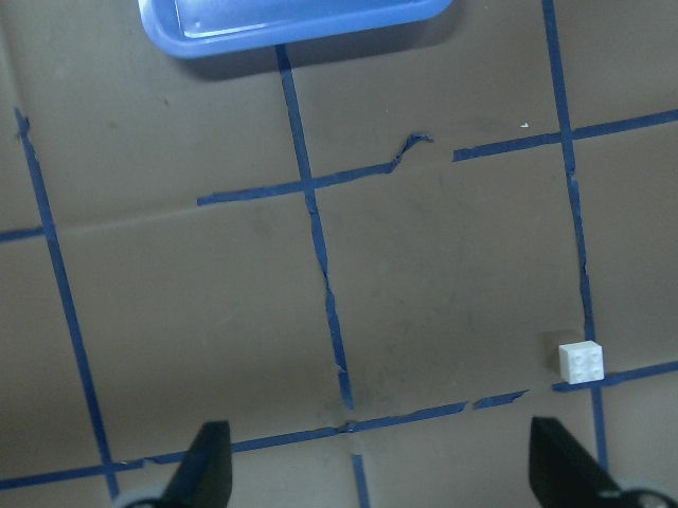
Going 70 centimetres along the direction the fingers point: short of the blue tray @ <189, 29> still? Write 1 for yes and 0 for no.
0
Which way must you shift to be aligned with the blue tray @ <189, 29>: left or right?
left
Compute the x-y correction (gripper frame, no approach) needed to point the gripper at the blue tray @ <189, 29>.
14.6 centimetres left / 22.4 centimetres up
